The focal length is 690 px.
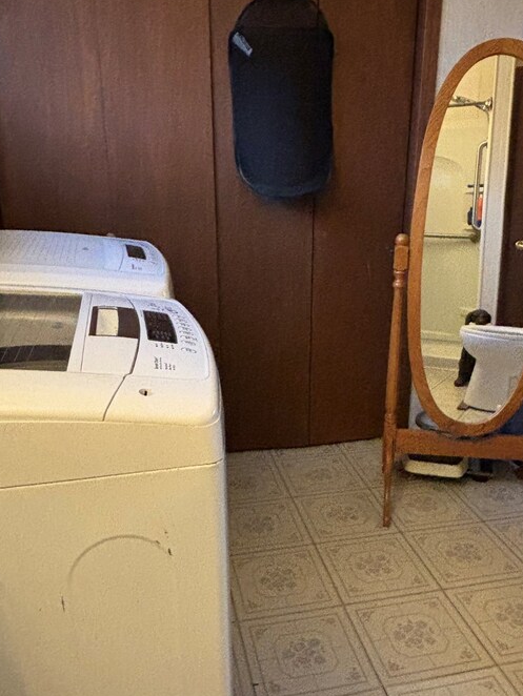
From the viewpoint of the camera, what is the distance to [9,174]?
2129 mm

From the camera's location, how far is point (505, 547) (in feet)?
6.36

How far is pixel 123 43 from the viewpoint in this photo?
2073 millimetres

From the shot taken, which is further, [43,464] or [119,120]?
[119,120]

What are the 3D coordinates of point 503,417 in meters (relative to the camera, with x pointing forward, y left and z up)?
(2.02, -0.71, -0.21)

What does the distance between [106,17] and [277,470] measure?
1.51m

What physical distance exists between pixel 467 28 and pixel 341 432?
4.59 ft

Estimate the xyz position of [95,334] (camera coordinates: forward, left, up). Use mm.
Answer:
(996, 239, 18)

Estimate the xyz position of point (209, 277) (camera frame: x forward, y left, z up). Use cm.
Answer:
(230, 17, 23)

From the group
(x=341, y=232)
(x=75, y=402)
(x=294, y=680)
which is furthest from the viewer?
(x=341, y=232)

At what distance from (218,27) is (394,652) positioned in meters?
1.79

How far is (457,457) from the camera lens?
7.25 ft

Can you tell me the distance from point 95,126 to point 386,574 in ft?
5.10

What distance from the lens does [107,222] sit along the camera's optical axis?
7.25 feet

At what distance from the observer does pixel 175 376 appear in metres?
0.88

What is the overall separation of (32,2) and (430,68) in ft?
3.90

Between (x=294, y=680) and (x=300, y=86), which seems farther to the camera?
(x=300, y=86)

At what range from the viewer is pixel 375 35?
219 centimetres

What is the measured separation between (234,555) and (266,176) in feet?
3.74

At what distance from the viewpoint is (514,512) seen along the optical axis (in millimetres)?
2108

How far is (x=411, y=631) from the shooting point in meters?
1.61

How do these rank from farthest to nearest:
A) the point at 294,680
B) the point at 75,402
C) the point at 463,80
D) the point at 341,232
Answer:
the point at 341,232, the point at 463,80, the point at 294,680, the point at 75,402

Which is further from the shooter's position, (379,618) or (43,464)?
(379,618)
